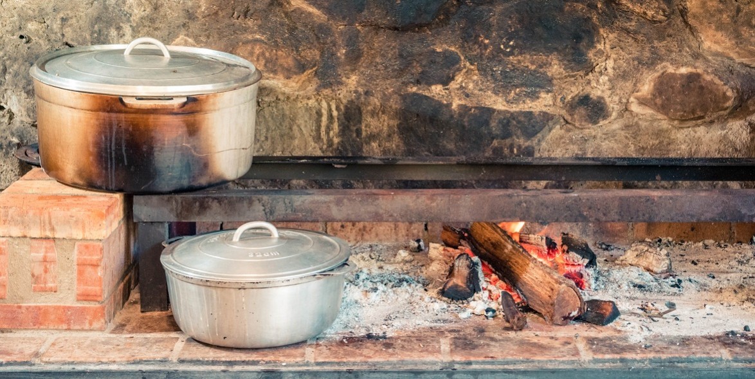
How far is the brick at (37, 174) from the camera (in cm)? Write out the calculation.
Edges: (20, 178), (51, 178)
Real size ≈ 11.8 cm
Apparent size = 51 − 20 = 31 px
Focal length ≈ 830 px
Depth = focal length × real size / apparent size = 830 × 11.8 / 31 = 315.9 cm
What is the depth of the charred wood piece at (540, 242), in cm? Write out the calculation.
Edges: (519, 235), (557, 245)
Real size ≈ 17.2 cm
Apparent size = √((557 − 519)² + (245 − 235)²) = 39 px
Depth = focal length × real size / apparent size = 830 × 17.2 / 39 = 366.1 cm
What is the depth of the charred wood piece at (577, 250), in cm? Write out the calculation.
Edges: (560, 239), (596, 259)
Real size ≈ 17.3 cm
Apparent size = √((596 − 560)² + (259 − 239)²) = 41 px
Depth = focal length × real size / apparent size = 830 × 17.3 / 41 = 350.2 cm
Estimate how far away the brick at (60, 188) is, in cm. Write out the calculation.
Edges: (2, 191), (120, 194)
Real size ≈ 42.6 cm
Apparent size = √((120 − 2)² + (194 − 191)²) = 118 px
Depth = focal length × real size / apparent size = 830 × 42.6 / 118 = 299.6 cm
